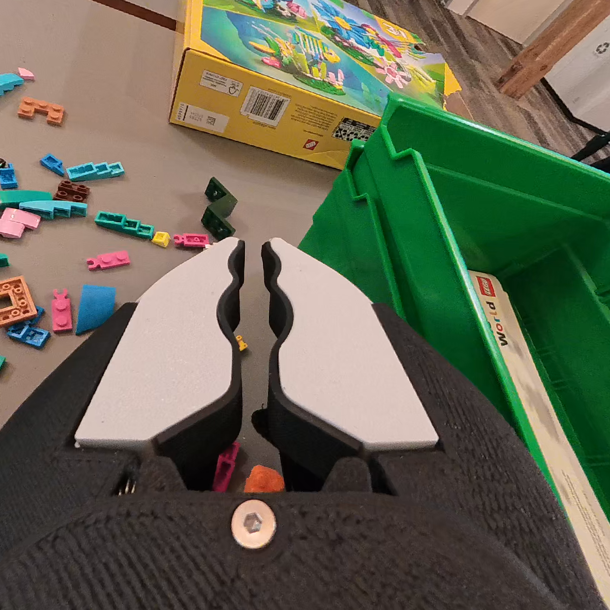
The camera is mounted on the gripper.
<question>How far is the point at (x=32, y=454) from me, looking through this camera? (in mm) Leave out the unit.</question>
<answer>59</answer>
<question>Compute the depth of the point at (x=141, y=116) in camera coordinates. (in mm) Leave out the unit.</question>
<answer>249</answer>
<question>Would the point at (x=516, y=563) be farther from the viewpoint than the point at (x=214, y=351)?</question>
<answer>No.</answer>
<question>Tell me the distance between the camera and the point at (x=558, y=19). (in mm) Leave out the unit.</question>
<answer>2639</answer>
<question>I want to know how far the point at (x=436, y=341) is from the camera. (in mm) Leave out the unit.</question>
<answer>131</answer>
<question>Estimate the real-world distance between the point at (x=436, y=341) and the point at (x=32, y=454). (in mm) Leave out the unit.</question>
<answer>114</answer>
